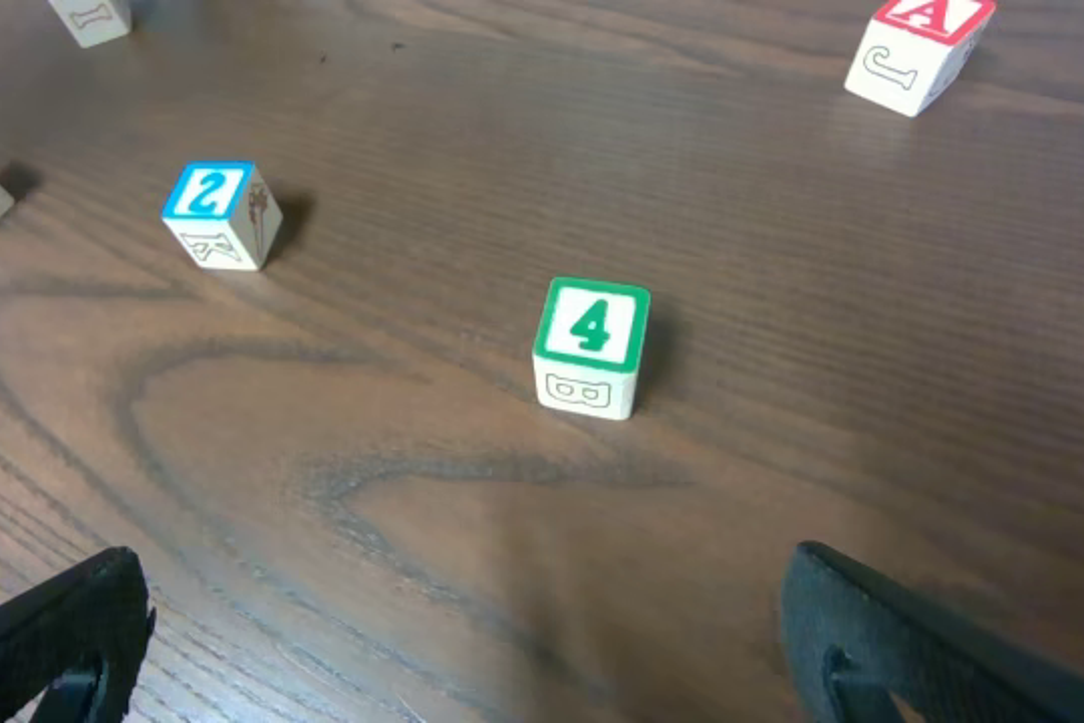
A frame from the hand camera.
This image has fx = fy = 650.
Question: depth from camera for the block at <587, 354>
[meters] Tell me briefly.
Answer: The range from the camera to the block at <587, 354> is 0.184 meters.

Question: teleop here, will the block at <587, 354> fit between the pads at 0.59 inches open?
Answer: no

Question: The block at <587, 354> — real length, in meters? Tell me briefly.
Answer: Judging from the image, the block at <587, 354> is about 0.042 meters long.

